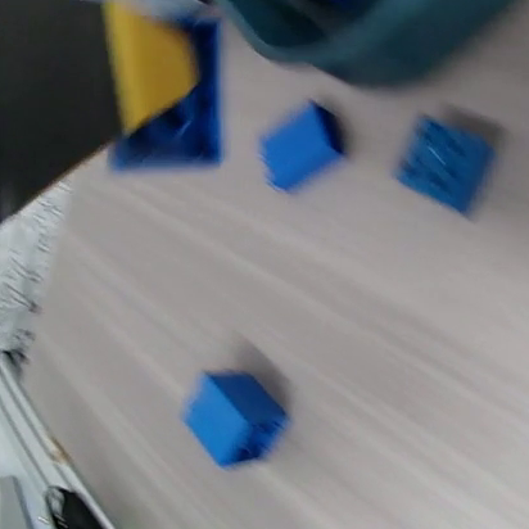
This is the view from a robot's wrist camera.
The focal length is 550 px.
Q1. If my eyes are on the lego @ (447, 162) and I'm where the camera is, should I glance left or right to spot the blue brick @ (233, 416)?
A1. Left.

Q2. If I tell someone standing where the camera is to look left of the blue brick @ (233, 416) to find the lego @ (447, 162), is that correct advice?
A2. No.

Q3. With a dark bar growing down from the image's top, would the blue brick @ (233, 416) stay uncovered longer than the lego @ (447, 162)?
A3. Yes.

